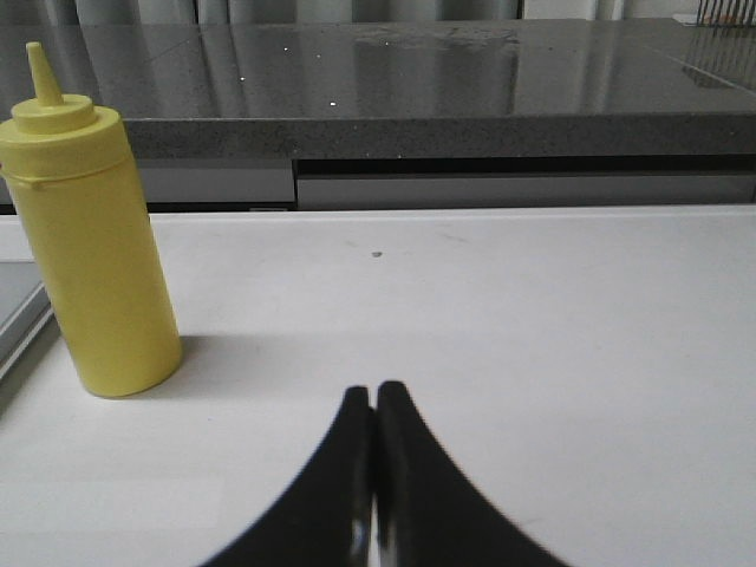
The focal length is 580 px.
Forward distance along the approach axis, fingertips to the bottle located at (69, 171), in cm? Answer: Approximately 18.0 centimeters
In the wrist camera image, does the gripper need to move up or down to point straight at the bottle? Answer: Up
Looking at the gripper, is the bottle off to its left or its right? Answer: Left
